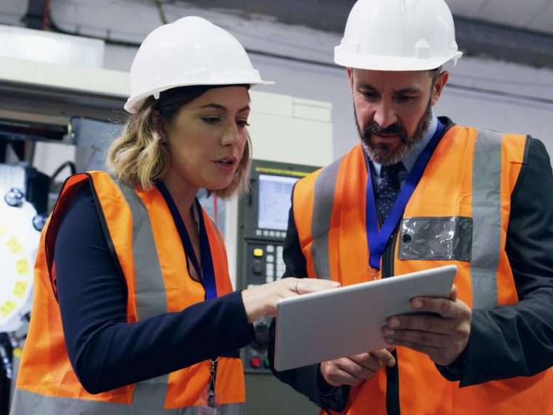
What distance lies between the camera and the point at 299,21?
157 inches

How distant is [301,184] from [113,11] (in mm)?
2523

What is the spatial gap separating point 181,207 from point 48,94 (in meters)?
0.83

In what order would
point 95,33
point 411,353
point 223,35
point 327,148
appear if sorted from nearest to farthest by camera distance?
point 411,353, point 223,35, point 327,148, point 95,33

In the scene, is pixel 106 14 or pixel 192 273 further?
pixel 106 14

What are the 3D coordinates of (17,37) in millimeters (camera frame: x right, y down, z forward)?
(-777, -510, 2375)

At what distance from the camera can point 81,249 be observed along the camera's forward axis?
1259 millimetres

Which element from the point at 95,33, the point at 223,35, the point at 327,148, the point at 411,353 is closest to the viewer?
the point at 411,353

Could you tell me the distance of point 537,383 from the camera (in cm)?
126

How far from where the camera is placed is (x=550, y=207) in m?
1.29

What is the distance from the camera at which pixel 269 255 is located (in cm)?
215

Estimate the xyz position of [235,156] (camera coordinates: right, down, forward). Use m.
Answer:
(-0.08, -0.10, 1.46)

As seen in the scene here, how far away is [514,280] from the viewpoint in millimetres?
1304

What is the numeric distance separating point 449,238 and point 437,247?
3cm

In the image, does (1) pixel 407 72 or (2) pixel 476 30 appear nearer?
(1) pixel 407 72

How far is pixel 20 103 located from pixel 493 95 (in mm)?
2984

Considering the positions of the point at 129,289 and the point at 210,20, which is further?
the point at 210,20

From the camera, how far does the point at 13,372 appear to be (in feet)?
7.95

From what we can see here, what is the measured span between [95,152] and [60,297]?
1.28 metres

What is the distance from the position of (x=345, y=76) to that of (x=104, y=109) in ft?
7.02

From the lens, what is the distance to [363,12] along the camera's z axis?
1494mm

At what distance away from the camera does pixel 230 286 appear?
1.54m

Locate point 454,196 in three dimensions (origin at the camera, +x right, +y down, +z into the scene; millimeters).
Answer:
(301, -19, 1322)
